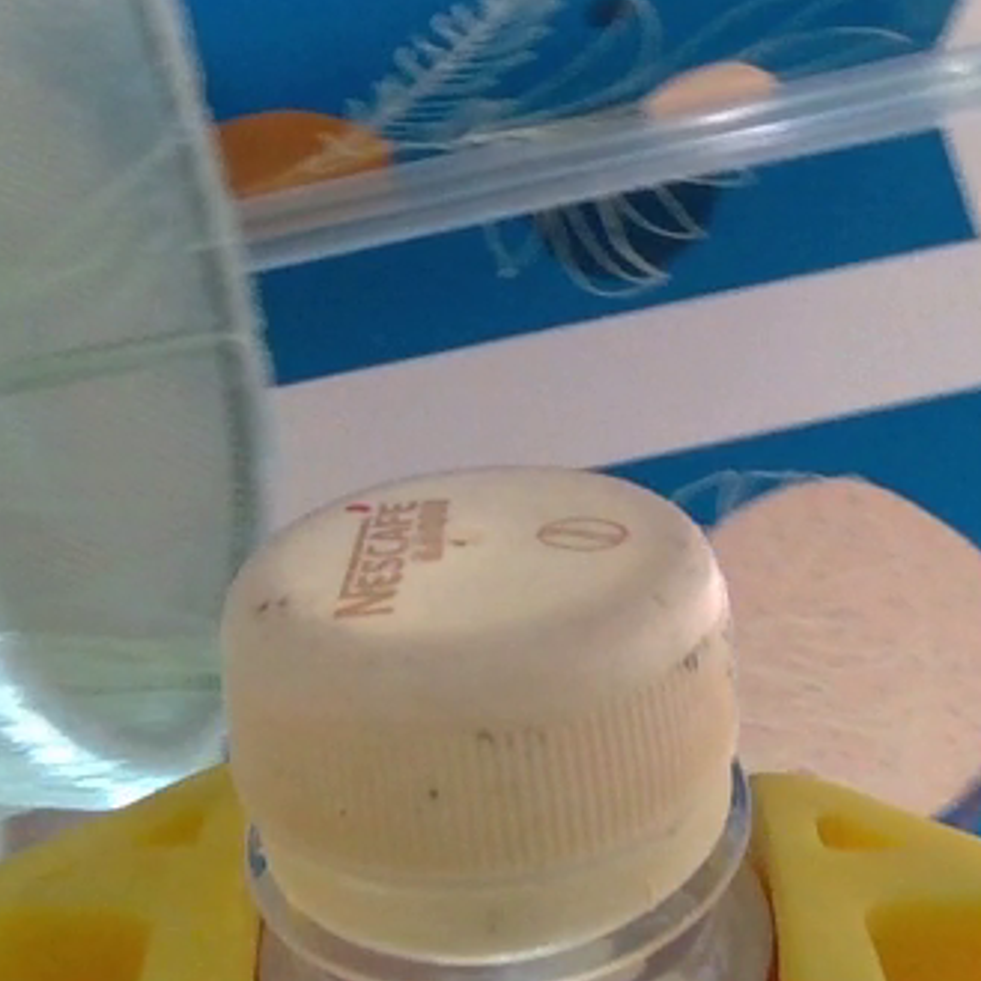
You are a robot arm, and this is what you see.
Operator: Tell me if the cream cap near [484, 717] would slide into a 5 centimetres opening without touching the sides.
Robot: yes
